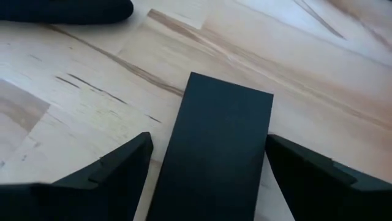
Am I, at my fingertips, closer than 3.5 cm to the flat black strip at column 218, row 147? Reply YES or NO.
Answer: YES
